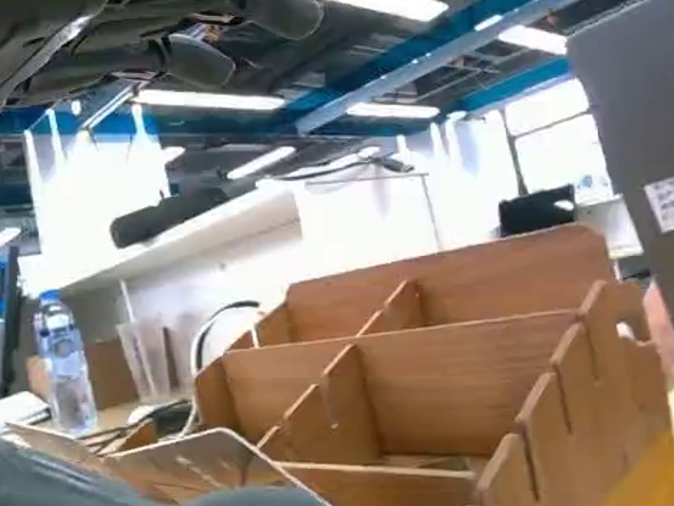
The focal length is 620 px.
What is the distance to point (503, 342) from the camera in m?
0.230

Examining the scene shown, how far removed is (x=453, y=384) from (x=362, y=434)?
4.7cm

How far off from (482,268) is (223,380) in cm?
14.6

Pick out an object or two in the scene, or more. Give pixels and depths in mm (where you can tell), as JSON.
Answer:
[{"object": "tan card", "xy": [160, 463]}, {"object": "box", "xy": [449, 371], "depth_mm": 245}]

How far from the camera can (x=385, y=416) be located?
0.871ft

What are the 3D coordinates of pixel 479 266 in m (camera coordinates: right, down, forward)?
(0.065, 0.006, 0.285)

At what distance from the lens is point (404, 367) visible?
10.09 inches

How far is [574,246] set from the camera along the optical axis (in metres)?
0.258

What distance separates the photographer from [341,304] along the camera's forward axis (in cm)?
33.8

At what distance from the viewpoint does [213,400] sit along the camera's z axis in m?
0.321

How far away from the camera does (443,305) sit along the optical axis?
0.298 meters

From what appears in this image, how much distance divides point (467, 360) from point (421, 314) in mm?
66

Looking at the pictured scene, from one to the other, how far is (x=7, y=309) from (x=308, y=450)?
3.850 ft

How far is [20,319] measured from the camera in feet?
3.951

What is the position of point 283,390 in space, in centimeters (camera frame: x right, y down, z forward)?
(-2.6, 6.8, 30.5)
